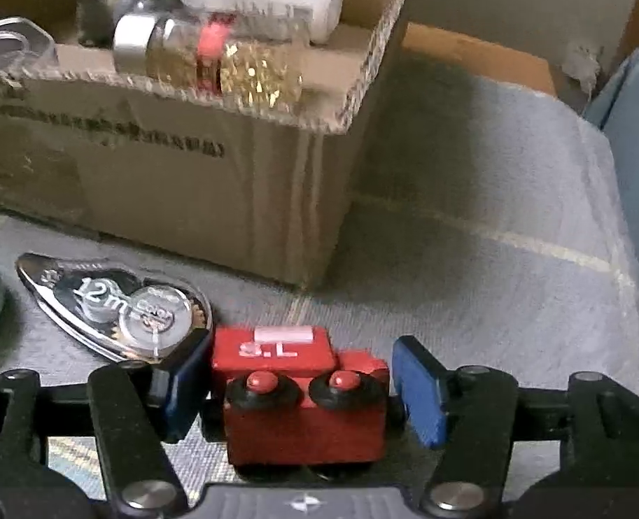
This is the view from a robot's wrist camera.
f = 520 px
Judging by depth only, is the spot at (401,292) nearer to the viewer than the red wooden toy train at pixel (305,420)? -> No.
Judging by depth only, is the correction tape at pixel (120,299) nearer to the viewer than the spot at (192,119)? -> No.
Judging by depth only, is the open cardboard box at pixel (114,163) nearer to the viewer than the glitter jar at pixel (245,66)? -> Yes.
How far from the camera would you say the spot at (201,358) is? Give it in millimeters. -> 124
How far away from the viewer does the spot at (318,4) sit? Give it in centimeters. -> 29.2
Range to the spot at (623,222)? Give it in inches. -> 10.9
